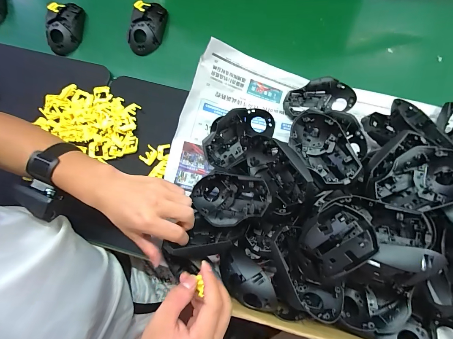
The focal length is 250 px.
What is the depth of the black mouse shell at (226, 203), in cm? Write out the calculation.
Endpoints: (190, 197), (271, 197)
True size ≈ 11.9 cm
Size in pixels = 271 - 190 = 81 px
Distance = focal length · true size / size in pixels = 250 · 11.9 / 81 = 36.7 cm
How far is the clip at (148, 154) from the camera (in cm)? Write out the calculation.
Endpoints: (155, 149), (144, 163)
True size ≈ 3.2 cm
Size in pixels = √((155 - 144)² + (163 - 149)²) = 18 px
Distance = focal length · true size / size in pixels = 250 · 3.2 / 18 = 44.4 cm
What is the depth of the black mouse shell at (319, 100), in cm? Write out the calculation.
Endpoints: (282, 104), (355, 93)
True size ≈ 13.2 cm
Size in pixels = √((355 - 282)² + (104 - 93)²) = 74 px
Distance = focal length · true size / size in pixels = 250 · 13.2 / 74 = 44.6 cm
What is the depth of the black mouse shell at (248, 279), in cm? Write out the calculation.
Endpoints: (224, 252), (272, 312)
True size ≈ 10.3 cm
Size in pixels = √((272 - 224)² + (312 - 252)²) = 77 px
Distance = focal length · true size / size in pixels = 250 · 10.3 / 77 = 33.4 cm
